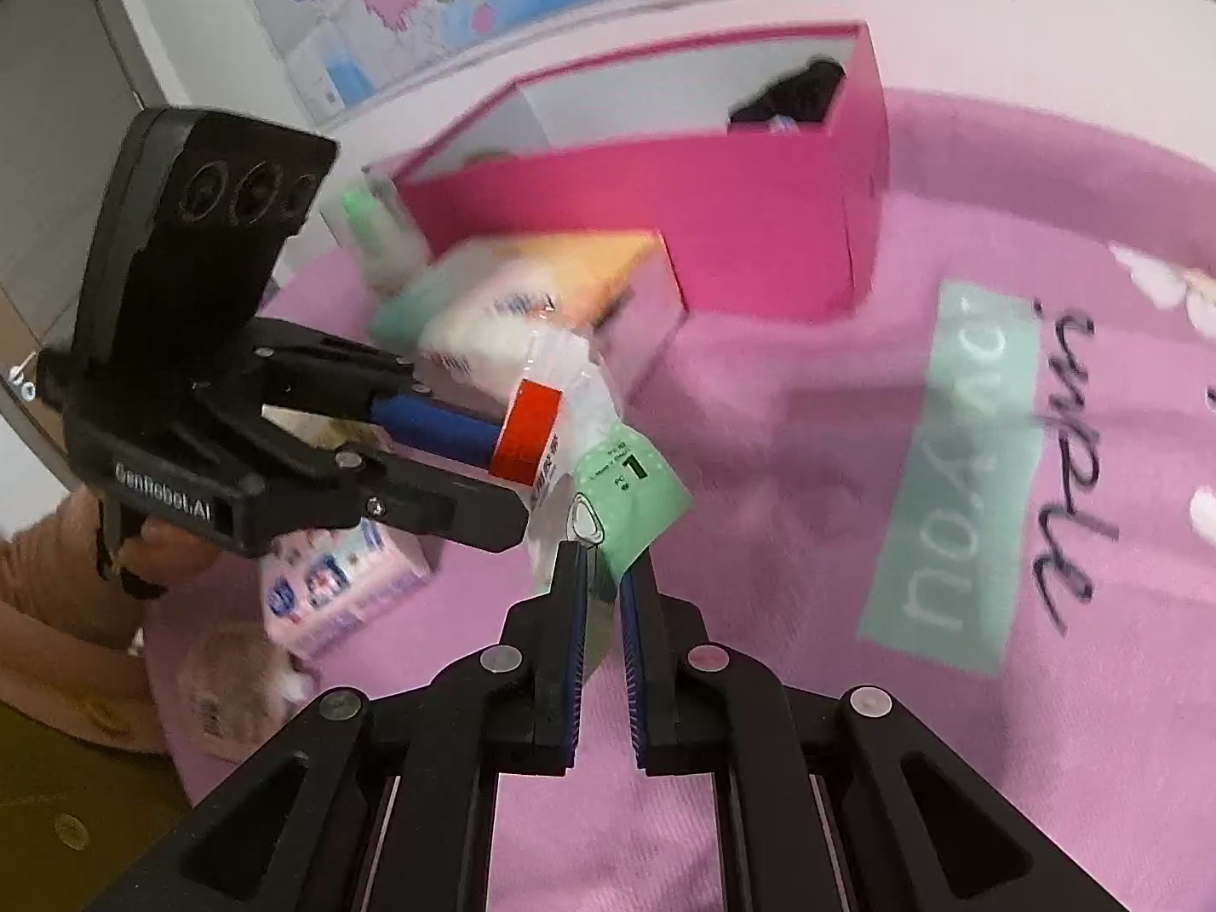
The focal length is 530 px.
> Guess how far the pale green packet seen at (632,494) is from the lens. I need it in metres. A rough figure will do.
The depth is 0.11 metres.
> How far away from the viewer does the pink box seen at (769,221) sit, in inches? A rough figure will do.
About 7 inches.
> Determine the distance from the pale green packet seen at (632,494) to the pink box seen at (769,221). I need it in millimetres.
They're about 136 millimetres apart.
